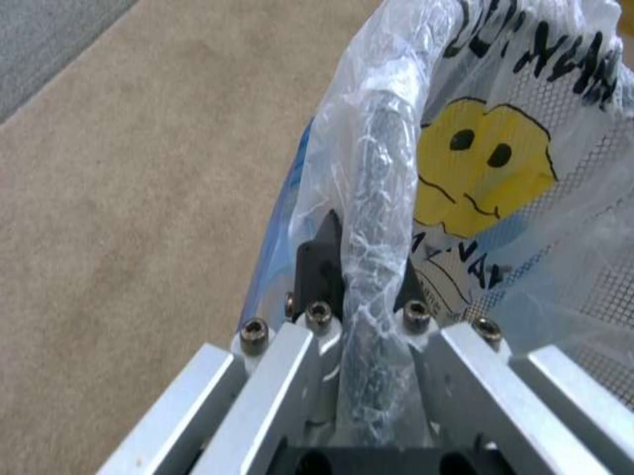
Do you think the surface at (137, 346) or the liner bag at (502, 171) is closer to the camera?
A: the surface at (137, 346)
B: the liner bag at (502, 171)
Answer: B: the liner bag at (502, 171)
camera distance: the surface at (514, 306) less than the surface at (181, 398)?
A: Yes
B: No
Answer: B: No
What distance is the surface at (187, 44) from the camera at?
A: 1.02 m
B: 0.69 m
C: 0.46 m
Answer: B: 0.69 m
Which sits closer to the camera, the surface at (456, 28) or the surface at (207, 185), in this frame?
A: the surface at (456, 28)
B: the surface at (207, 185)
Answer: A: the surface at (456, 28)
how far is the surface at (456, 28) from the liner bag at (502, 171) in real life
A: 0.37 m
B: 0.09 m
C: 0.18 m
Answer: B: 0.09 m
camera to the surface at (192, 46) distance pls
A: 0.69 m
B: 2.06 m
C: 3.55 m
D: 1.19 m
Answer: A: 0.69 m
